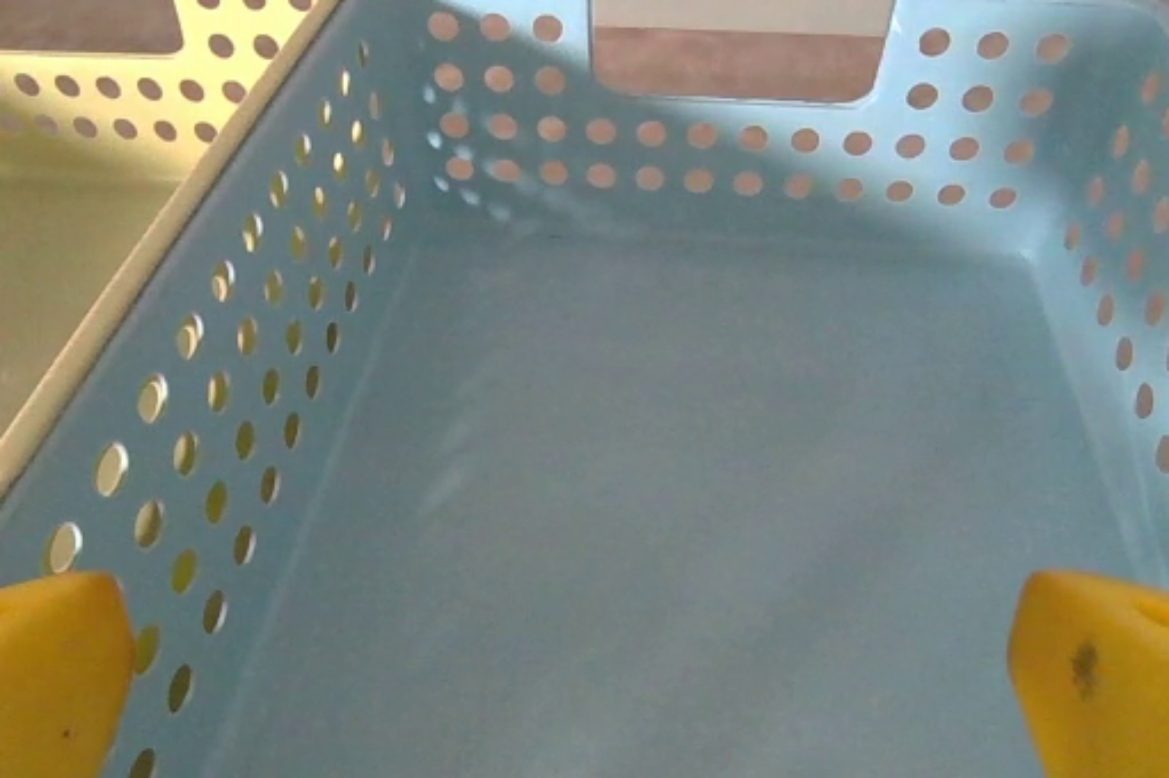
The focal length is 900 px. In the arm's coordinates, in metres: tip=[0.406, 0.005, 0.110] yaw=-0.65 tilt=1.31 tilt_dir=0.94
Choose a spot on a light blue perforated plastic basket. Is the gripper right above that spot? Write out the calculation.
Light blue perforated plastic basket: at (616, 454)
Spot straight below the gripper: below the image
Offset right in the image ~ 0.008 m
Offset up in the image ~ 0.094 m
Image right, in the arm's axes = (cos(yaw), sin(yaw)) = (cos(-0.65), sin(-0.65)) = (0.796, -0.605)
Image up, in the arm's axes = (-sin(yaw), cos(yaw)) = (0.605, 0.796)
Move = offset right * image right + offset up * image up = 0.008 * (0.796, -0.605) + 0.094 * (0.605, 0.796) = (0.063, 0.070) m
Goal = tip + move = (0.406, 0.005) + (0.063, 0.070) = (0.469, 0.075) m
Distance to move = sqrt(0.063**2 + 0.070**2) = 0.094 m
Lined up (within 0.02 m)? 0.094 >= 0.02, so no
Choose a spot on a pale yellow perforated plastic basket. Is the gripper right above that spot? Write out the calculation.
Pale yellow perforated plastic basket: at (14, 188)
Spot straight below the gripper: below the image
Offset right in the image ~ -0.197 m
Offset up in the image ~ 0.210 m
Image right, in the arm's axes = (cos(yaw), sin(yaw)) = (cos(-0.65), sin(-0.65)) = (0.796, -0.605)
Image up, in the arm's axes = (-sin(yaw), cos(yaw)) = (0.605, 0.796)
Move = offset right * image right + offset up * image up = -0.197 * (0.796, -0.605) + 0.210 * (0.605, 0.796) = (-0.030, 0.286) m
Goal = tip + move = (0.406, 0.005) + (-0.030, 0.286) = (0.376, 0.291) m
Distance to move = sqrt((-0.030)**2 + 0.286**2) = 0.288 m
Lined up (within 0.02 m)? 0.288 >= 0.02, so no
